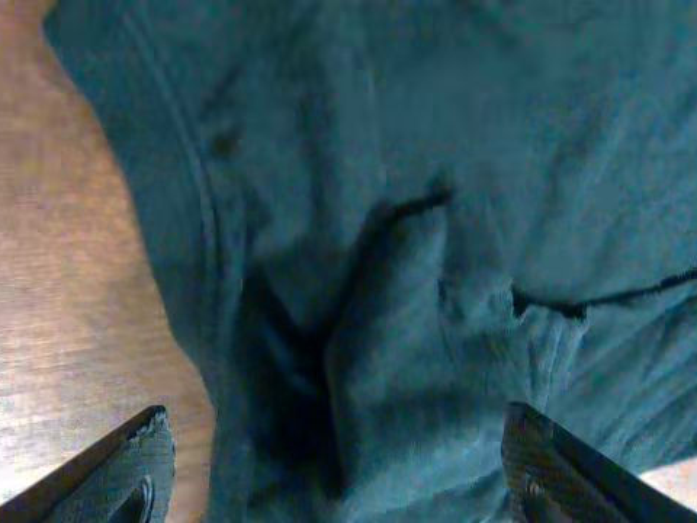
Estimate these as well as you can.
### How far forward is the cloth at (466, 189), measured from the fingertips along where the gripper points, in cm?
The cloth at (466, 189) lies ahead of the gripper tips, along the gripper axis, by 9.3 cm.

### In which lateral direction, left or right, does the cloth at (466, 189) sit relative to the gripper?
The cloth at (466, 189) lies to the gripper's right.

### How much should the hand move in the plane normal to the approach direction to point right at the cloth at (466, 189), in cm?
To line the gripper up with the cloth at (466, 189) in its own frame, it should move 4.5 cm right and 2.1 cm up.

